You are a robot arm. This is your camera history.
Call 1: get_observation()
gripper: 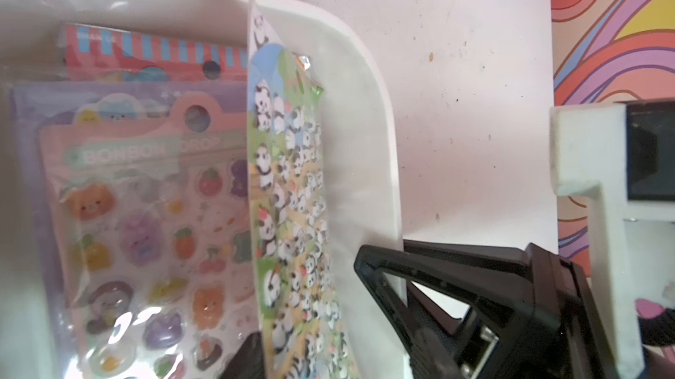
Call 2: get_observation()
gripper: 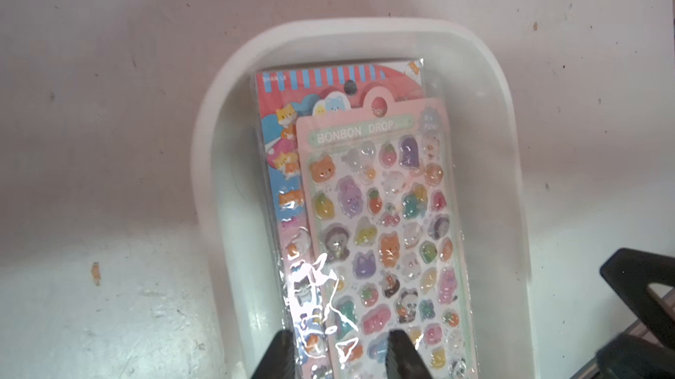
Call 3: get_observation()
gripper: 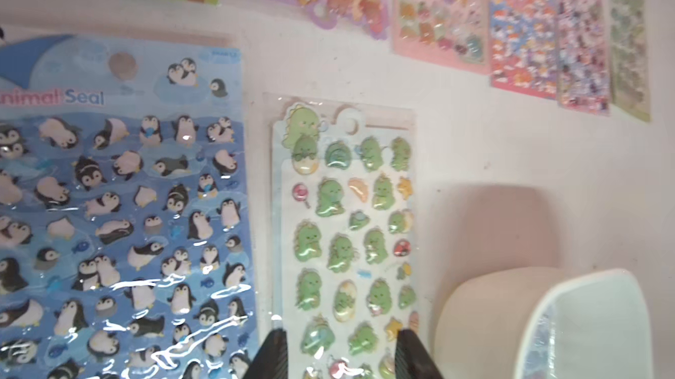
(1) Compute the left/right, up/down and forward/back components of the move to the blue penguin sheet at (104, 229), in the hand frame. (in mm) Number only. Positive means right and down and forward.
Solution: (-94, -3, +48)
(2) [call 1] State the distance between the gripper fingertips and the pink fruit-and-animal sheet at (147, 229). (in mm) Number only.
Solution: 77
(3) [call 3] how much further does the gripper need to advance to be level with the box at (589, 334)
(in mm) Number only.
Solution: 109
